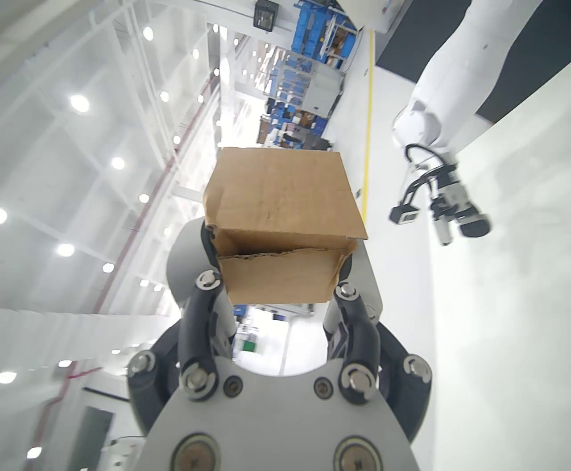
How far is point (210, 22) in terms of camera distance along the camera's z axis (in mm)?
5674

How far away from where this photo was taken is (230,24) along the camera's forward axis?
18.515ft

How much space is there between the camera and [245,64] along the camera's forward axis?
6911mm

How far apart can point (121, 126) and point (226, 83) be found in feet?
12.373

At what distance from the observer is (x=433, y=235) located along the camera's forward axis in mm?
668

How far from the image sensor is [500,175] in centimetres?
49.4

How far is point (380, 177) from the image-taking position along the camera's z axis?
242.3 cm

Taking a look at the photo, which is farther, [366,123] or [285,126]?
[285,126]

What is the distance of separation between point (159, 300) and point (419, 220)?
8.622 metres

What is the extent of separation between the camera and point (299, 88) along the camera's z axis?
5.674 meters

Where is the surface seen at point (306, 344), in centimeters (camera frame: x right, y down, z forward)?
(40.8, 156.1, 310.8)

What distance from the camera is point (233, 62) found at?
6.782 metres

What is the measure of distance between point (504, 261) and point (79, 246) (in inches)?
295.53

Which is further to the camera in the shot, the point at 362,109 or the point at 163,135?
the point at 163,135

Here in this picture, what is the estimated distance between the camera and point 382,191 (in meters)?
2.286

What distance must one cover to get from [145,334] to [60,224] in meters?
4.276

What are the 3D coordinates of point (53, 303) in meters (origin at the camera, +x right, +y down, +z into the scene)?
(-5.906, 1.718, 5.160)

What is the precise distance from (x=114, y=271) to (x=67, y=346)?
2.263 meters

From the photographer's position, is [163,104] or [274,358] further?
[163,104]

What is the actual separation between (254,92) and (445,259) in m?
8.503

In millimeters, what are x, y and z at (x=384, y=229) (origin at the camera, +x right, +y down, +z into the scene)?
(1034, -83, 2069)

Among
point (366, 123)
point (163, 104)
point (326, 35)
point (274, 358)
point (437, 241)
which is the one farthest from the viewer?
point (163, 104)

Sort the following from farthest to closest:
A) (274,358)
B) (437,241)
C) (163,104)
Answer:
(163,104) → (274,358) → (437,241)
